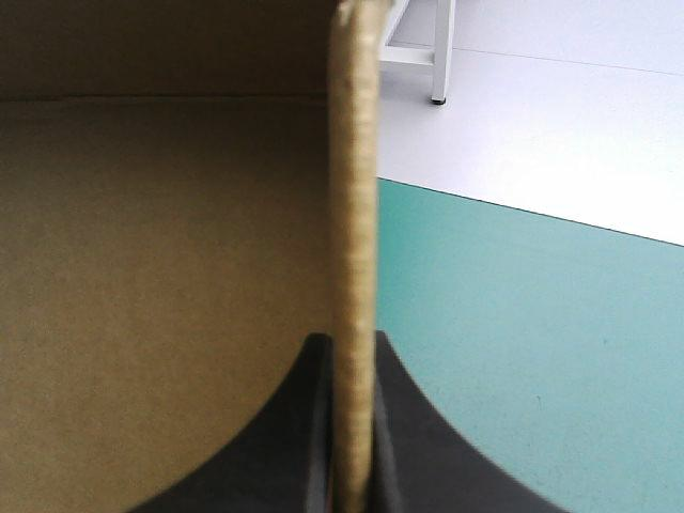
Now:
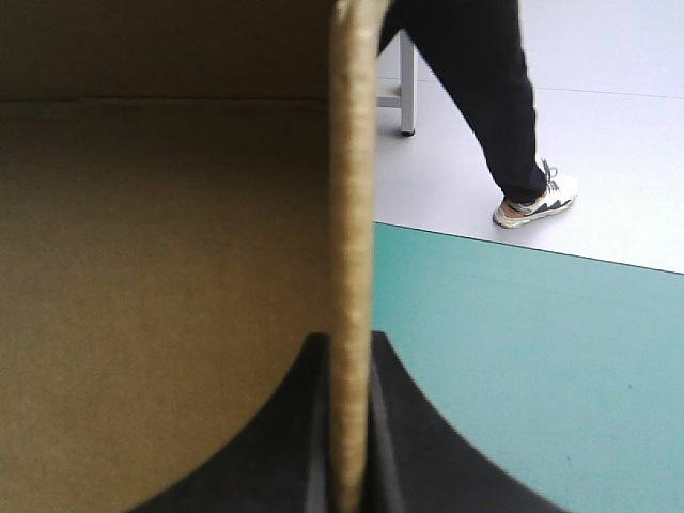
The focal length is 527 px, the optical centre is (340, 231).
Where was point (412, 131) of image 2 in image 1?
[442, 100]
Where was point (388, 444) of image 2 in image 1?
on the gripper
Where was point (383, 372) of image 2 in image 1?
on the gripper
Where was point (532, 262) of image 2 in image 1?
[534, 220]
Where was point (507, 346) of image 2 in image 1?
[501, 294]
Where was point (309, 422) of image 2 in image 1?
on the gripper
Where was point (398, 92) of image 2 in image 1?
[431, 58]
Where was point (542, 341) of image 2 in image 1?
[535, 291]
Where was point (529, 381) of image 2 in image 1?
[519, 325]
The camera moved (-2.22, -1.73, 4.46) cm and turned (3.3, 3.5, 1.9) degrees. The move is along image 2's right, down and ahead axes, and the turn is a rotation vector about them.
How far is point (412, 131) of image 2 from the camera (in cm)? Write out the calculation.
In image 1: (442, 100)
Lens distortion: small
Without the rotation = (442, 100) rotated by (-3.3, -3.5, -1.9) degrees = (404, 130)
Shift in x = 404 - 412 = -8 px, too small to triangulate
Estimated depth ≈ 247.5 cm
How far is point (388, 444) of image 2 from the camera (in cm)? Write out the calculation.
In image 1: it moves with the camera, so can't triangulate
Estimated depth ≈ 7.5 cm
